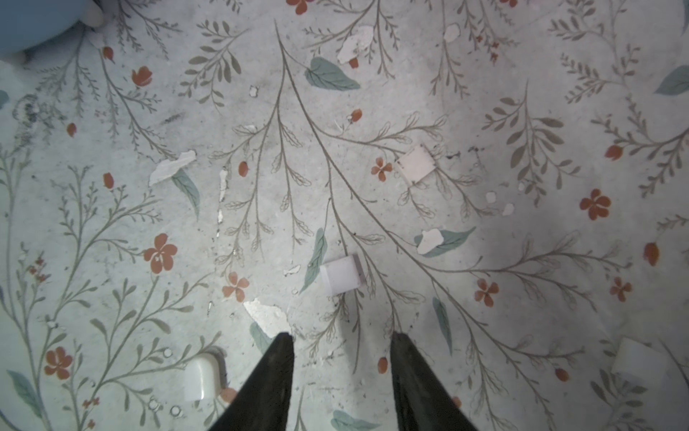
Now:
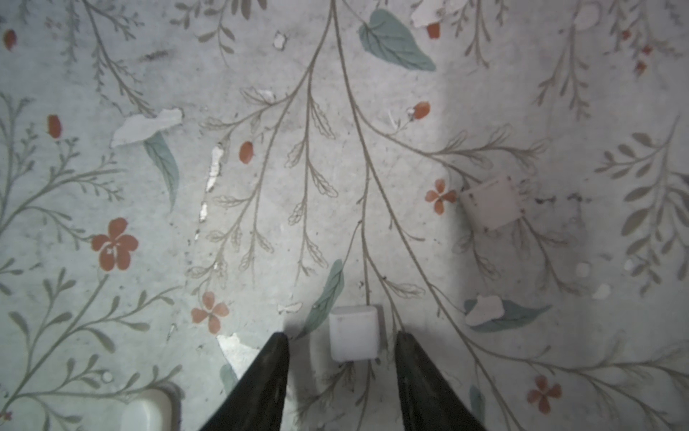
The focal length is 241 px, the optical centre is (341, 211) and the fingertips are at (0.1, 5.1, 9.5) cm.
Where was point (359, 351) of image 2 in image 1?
[346, 286]
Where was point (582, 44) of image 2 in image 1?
[453, 50]
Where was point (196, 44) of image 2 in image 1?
[198, 105]
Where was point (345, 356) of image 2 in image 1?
[337, 291]
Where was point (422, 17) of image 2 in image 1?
[344, 56]
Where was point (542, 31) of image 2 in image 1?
[425, 48]
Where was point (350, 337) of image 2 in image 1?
[336, 278]
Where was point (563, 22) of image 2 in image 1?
[437, 39]
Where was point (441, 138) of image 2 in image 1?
[373, 130]
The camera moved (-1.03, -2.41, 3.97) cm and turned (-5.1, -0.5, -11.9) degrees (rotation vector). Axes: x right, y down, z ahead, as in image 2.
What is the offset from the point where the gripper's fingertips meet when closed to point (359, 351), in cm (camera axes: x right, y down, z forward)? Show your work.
Same point in image 1: (346, 286)
Lens distortion: small
With the camera's turn undone = (346, 286) rotated by (5.1, 0.5, 11.9) degrees = (335, 263)
Disparity in y = 263 − 351 = -88 px
Pixels from centre = 263 − 211 = 52 px
Depth = (focal length × move down − pixels from centre × move ahead) / disparity = (241 × (-2.41) − 52 × 3.97) / (-88) = (-580.81 − 206.44) / (-88) = -787.25 / (-88) = 8.9 cm
Right of the camera ≈ 0.7 cm
Down from the camera ≈ 4.9 cm
From the fingertips = (right, down, depth) − fingertips = (0.7, 4.9, 8.9) − (0.1, 5.1, 9.5) = (0.6, -0.2, -0.6) cm
Between the fingers? yes
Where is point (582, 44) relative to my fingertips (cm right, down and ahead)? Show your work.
Same point in image 1: (453, 50)
Lens distortion: small
With the camera's turn undone = (453, 50) rotated by (5.1, 0.5, 11.9) degrees = (498, 46)
Disparity in x = 498 − 582 = -84 px
Pixels from centre = 498 − 341 = 157 px
Depth = (focal length × move right − pixels from centre × move ahead) / disparity = (241 × (-1.03) − 157 × 3.97) / (-84) = (-248.23 − 623.29) / (-84) = -871.52 / (-84) = 10.4 cm
Right of the camera ≈ 10.5 cm
Down from the camera ≈ -6.7 cm
From the fingertips = (right, down, depth) − fingertips = (10.5, -6.7, 10.4) − (0.1, 5.1, 9.5) = (10.4, -11.8, 0.9) cm
Between the fingers? no
